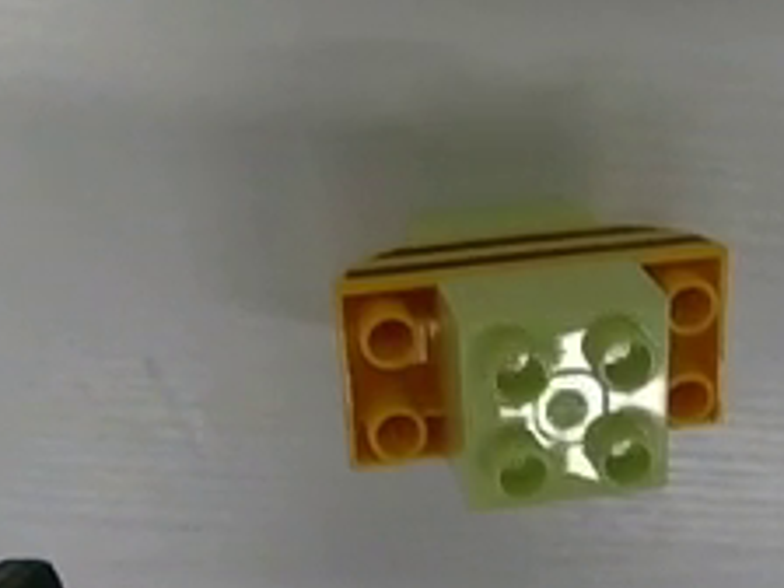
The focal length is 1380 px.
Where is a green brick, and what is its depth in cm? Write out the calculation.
Location: (558, 351)
Edge pixels: (550, 268), (571, 498)
Size in the image = sqrt((571 - 550)**2 + (498 - 268)**2) = 231 px
True size ~ 3.5 cm
Depth = focal length * true size / size in the image = 1380 * 3.5 / 231 = 20.9 cm
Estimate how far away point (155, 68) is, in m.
0.229
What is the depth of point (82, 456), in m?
0.253
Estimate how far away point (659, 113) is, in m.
0.248
